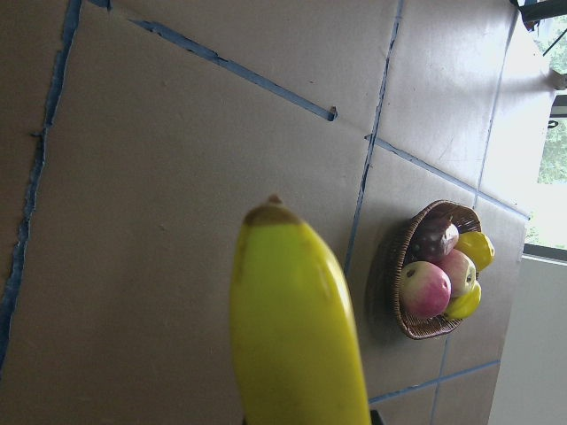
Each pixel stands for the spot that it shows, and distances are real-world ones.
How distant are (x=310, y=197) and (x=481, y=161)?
518 millimetres

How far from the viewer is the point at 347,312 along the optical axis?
125 millimetres

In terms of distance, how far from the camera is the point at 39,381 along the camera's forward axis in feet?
1.033

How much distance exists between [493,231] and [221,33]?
80.9 centimetres

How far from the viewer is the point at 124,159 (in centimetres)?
33.8

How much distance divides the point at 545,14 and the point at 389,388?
3.079ft

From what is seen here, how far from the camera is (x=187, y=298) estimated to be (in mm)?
398

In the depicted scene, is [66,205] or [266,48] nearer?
[66,205]

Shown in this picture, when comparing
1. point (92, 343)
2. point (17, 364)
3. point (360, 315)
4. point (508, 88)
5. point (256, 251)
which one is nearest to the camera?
point (256, 251)

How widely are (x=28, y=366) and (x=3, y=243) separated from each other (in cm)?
9.6

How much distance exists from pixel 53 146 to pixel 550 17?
1.141 metres

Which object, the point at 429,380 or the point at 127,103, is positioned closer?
the point at 127,103

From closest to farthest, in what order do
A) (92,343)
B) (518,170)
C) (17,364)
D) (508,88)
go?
1. (17,364)
2. (92,343)
3. (508,88)
4. (518,170)

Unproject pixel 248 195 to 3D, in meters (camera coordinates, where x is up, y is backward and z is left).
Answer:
(0.021, -0.434, 0.037)

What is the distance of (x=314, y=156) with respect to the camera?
1.628 ft

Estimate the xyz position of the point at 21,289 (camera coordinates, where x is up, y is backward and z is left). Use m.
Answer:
(-0.054, -0.298, 0.191)

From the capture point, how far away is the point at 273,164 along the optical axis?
452mm

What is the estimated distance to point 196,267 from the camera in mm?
400

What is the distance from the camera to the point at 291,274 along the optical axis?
4.75 inches

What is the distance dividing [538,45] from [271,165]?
35.91 inches

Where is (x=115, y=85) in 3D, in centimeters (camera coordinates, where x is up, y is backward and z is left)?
(10.2, -32.5, 13.3)

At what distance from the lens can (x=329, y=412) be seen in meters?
0.121

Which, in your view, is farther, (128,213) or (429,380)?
(429,380)
